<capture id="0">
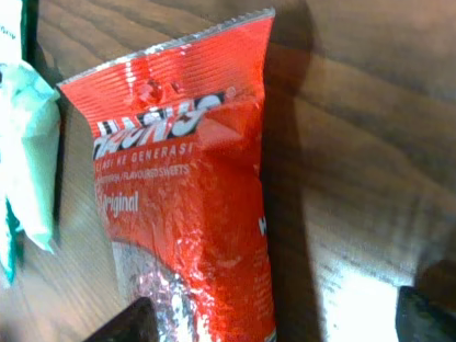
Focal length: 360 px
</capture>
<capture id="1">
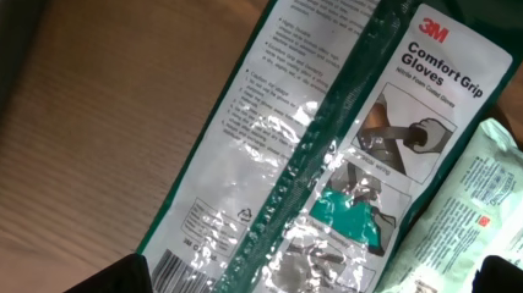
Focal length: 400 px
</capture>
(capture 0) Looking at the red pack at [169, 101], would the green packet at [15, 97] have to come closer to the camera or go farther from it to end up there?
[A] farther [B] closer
B
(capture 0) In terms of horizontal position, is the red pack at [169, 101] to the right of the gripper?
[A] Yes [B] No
B
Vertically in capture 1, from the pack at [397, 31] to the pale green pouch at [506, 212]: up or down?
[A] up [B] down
B
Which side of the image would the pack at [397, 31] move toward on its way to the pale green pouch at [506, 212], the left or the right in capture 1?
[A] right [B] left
A
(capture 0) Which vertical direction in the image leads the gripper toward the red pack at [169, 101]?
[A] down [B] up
B
